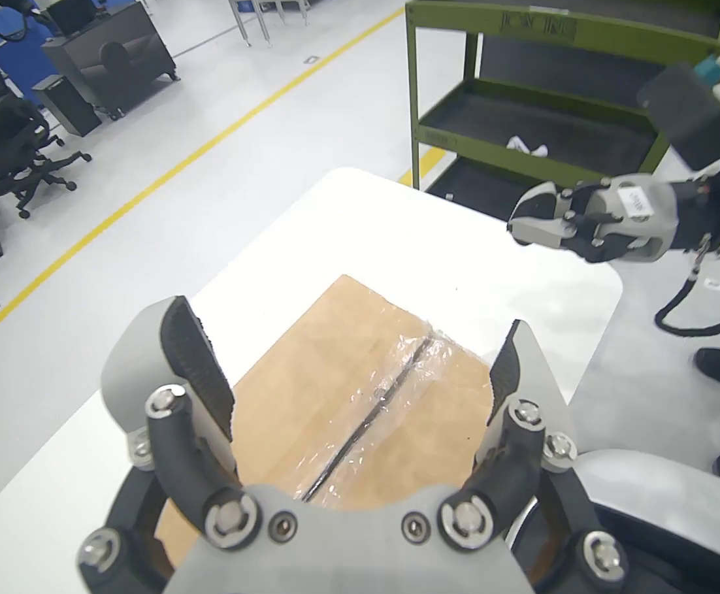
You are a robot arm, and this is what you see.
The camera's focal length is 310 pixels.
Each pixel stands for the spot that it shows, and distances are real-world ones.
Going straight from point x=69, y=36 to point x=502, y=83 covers 3407 millimeters.
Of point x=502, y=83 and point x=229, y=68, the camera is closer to point x=502, y=83.
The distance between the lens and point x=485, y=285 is 499 millimeters.
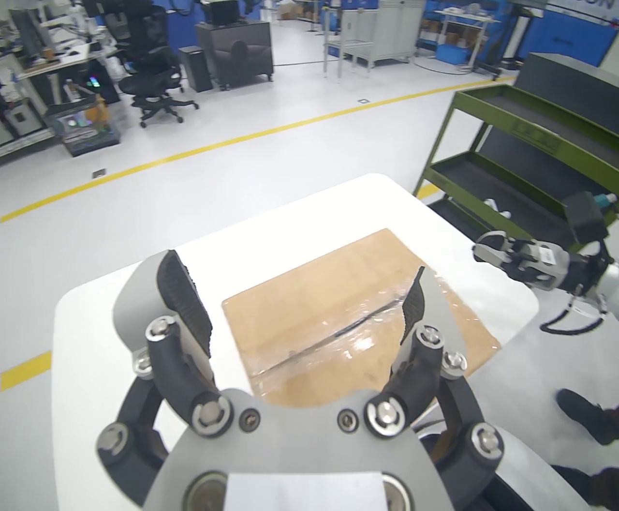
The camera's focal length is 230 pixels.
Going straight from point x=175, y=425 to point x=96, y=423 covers 143 millimeters.
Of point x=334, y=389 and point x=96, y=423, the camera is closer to point x=334, y=389.
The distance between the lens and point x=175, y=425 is 373 millimeters.
